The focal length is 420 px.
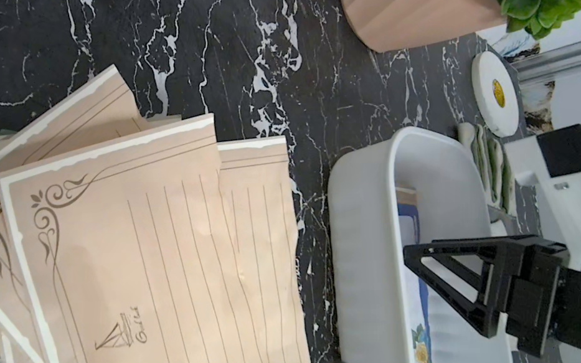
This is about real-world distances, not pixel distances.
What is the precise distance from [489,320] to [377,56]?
10.28 inches

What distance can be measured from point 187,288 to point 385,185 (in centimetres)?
17.0

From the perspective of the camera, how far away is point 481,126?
642 mm

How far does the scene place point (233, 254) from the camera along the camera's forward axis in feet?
0.85

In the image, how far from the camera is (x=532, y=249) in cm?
35.2

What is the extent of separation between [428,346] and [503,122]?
0.39 m

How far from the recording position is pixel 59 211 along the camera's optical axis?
17.8cm

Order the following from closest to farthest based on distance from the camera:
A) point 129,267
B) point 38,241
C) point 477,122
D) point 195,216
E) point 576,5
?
point 38,241 → point 129,267 → point 195,216 → point 576,5 → point 477,122

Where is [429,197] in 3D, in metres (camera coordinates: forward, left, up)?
(0.468, -0.126, -0.012)

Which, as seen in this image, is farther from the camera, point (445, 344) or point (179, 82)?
point (445, 344)

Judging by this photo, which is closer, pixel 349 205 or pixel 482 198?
pixel 349 205

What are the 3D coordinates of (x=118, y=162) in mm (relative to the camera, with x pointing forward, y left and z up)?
(203, 89, 9)

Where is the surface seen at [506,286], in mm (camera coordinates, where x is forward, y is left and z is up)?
(345, -138, -65)

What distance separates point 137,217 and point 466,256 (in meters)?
0.29

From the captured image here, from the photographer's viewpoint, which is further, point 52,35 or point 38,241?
point 52,35

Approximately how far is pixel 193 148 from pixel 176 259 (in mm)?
60

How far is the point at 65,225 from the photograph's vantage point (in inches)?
7.12

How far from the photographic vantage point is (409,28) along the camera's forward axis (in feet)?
1.40

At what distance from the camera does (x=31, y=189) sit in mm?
169

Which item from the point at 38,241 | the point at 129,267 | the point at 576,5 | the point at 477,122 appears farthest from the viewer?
the point at 477,122

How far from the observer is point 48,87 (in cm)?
20.4

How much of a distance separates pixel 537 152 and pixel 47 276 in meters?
0.34

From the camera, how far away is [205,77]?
11.63 inches
